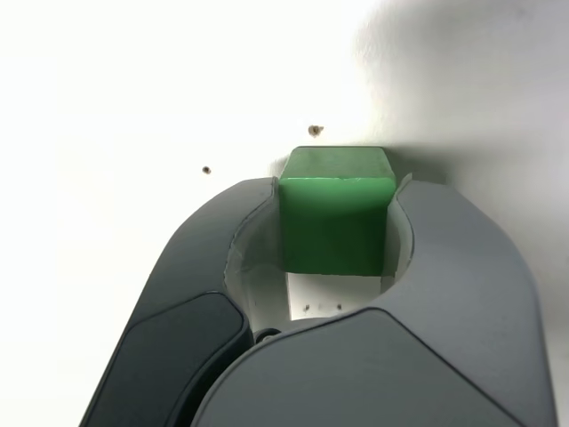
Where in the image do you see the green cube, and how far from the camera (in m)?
[334, 214], 0.116 m

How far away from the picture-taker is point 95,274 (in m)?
0.222

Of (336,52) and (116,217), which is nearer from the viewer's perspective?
(336,52)

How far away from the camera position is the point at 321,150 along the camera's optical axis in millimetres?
145

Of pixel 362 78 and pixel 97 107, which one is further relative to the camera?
pixel 97 107

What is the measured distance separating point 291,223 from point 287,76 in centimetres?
6.7

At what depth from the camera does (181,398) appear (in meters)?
0.057

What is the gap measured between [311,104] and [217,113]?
0.144 feet

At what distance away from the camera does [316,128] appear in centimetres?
15.4

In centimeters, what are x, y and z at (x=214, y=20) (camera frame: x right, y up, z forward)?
(-2.8, 8.1, 14.4)

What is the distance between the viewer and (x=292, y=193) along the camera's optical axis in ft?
0.380

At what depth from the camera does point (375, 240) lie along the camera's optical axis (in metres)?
0.117

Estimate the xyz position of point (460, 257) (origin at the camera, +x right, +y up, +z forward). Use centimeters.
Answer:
(3.8, -0.9, 7.4)

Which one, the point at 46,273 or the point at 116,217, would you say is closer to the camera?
the point at 116,217

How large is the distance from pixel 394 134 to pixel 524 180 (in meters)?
0.057

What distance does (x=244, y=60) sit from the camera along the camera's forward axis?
148 millimetres

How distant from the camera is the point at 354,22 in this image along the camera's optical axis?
134mm

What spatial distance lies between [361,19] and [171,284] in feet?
0.392
